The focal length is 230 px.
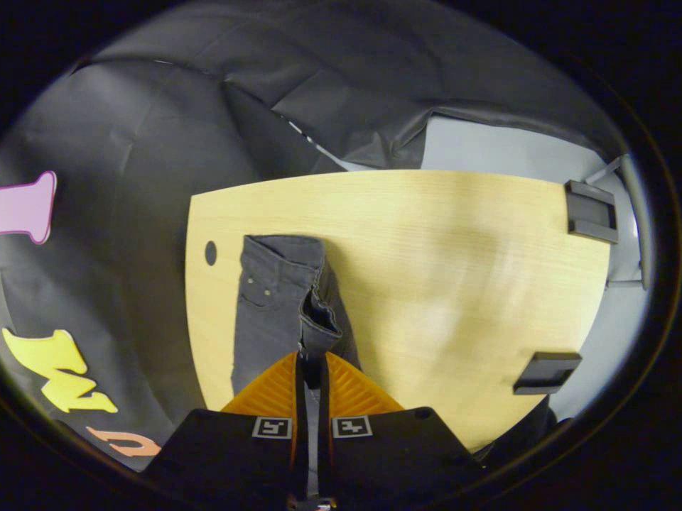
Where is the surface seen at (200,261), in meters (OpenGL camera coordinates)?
(-0.312, -0.014, -0.440)

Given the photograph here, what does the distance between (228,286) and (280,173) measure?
49.4cm

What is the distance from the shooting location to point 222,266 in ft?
1.286

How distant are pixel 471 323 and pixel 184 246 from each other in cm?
62.0

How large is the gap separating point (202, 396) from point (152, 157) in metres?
0.863

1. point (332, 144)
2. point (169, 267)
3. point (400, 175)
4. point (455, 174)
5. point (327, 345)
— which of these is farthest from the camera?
point (332, 144)

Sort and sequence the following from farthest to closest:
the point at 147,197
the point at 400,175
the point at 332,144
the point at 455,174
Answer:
the point at 332,144, the point at 147,197, the point at 400,175, the point at 455,174

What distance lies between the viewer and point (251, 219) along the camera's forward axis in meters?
0.345

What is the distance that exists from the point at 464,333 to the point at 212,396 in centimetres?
72.2

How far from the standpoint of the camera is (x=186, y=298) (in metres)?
0.502

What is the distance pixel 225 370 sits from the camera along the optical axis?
421 millimetres

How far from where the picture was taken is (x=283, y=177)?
716 mm

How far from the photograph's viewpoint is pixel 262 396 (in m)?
0.081

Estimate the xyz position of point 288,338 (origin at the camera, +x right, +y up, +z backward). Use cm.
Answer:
(-7.4, -13.9, -31.0)

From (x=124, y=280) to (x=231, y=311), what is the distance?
0.290m

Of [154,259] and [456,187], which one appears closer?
[456,187]

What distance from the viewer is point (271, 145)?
0.625 metres

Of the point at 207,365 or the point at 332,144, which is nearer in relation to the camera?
the point at 207,365

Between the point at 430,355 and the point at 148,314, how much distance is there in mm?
599

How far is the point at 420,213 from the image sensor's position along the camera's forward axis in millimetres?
218

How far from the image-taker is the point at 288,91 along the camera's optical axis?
20.43 inches

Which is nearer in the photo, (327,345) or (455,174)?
(327,345)

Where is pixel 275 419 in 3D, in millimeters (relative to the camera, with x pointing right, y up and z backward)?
(-21, -68, -60)
